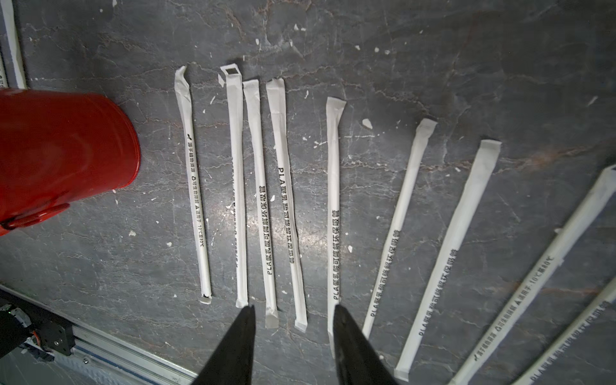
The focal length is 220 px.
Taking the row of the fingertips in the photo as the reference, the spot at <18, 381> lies below it.
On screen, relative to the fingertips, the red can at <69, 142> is higher.
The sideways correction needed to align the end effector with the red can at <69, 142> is 17.8 cm to the left.
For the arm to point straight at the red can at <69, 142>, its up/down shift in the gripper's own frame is 4.6 cm up.
